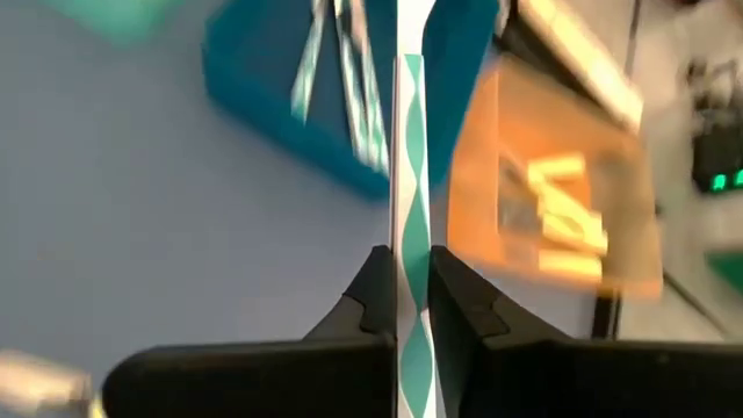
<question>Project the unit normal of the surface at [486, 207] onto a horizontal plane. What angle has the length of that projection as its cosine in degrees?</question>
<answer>around 6°</answer>
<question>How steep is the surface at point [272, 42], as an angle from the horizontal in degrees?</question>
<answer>around 1°</answer>
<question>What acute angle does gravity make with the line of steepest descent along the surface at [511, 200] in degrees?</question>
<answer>around 84°</answer>
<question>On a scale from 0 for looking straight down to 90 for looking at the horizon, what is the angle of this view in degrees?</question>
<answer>around 32°</answer>
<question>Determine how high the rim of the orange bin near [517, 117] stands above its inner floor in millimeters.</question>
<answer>around 58 millimetres</answer>
